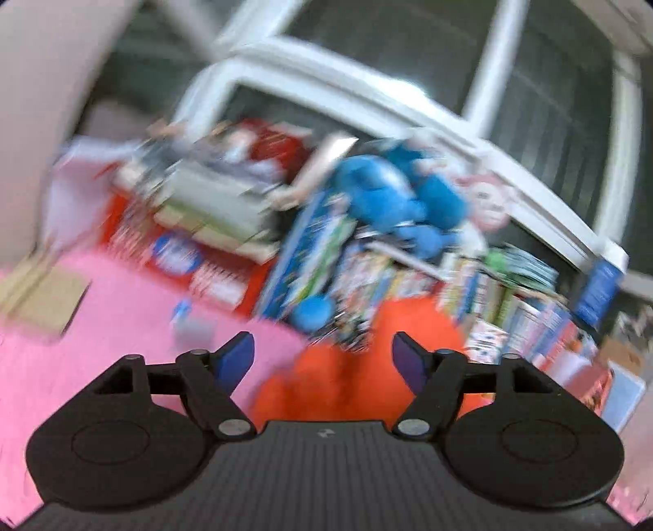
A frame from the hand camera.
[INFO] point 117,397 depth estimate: 2.4 inches.
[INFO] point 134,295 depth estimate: 16.1 inches.
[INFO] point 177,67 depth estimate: 20.3 inches.
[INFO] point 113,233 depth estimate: 19.4 inches.
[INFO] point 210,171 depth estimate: 18.7 inches.
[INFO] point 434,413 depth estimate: 2.5 inches.
